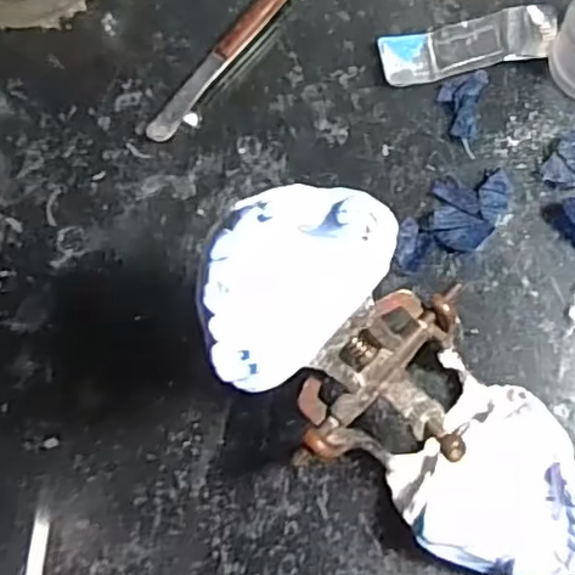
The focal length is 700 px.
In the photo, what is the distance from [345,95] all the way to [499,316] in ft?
0.408

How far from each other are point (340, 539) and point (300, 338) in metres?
0.118

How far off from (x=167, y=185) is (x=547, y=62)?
0.185m

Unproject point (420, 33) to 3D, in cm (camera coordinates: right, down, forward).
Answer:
(6.3, -12.2, 31.9)

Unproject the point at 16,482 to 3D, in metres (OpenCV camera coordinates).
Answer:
(-0.099, 0.070, 0.324)

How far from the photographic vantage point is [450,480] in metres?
0.265

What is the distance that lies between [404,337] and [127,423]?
0.130m

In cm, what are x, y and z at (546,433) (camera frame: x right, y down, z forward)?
(9.7, 5.4, 26.4)

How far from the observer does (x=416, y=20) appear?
322 millimetres

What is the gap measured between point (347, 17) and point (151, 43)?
0.097 m

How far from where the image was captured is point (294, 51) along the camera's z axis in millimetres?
334

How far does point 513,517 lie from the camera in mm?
262

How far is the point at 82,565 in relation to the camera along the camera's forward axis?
0.314m

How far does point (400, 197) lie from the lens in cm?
30.9

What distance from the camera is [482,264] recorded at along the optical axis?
11.75 inches

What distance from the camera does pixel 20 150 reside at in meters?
0.352

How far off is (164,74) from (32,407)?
0.153 meters

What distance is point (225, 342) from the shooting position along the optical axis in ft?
0.634
